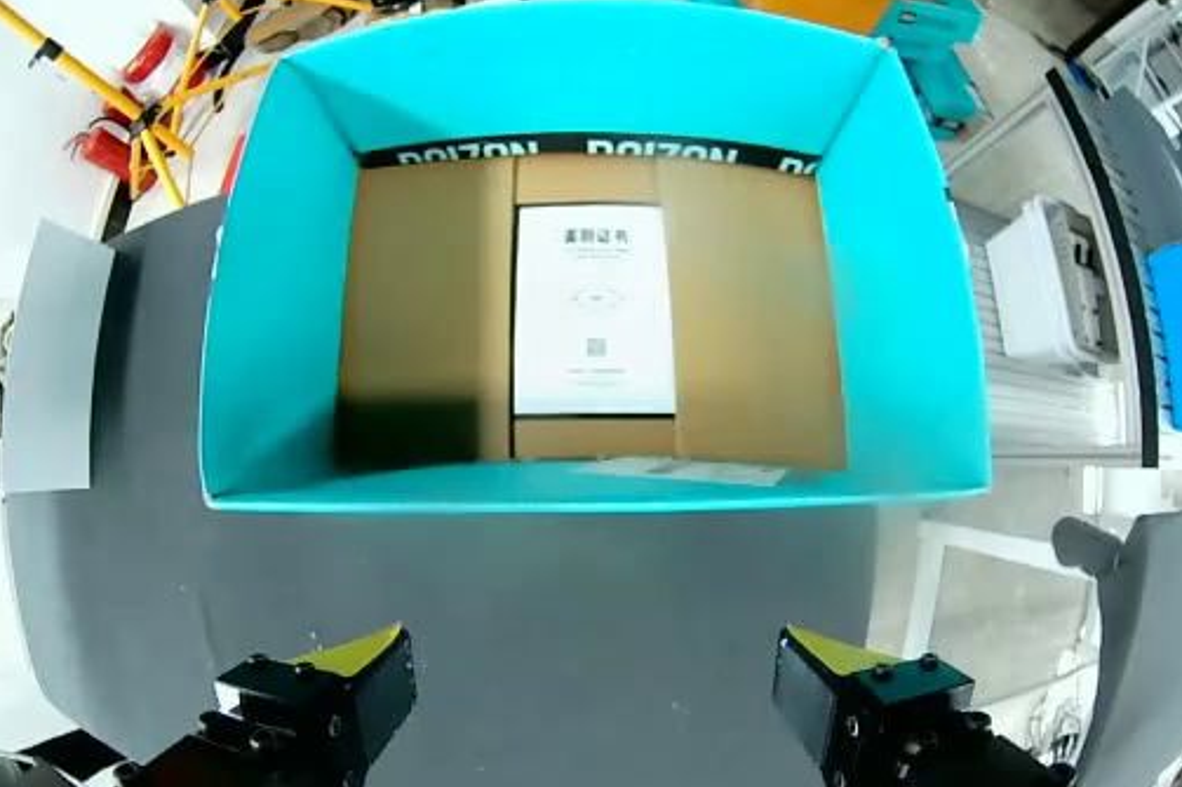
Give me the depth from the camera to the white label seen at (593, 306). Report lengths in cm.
About 34.5cm from the camera.
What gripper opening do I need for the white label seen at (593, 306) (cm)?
Best guess: 11.2cm.
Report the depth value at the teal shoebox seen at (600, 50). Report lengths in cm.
It's 23.1cm away.
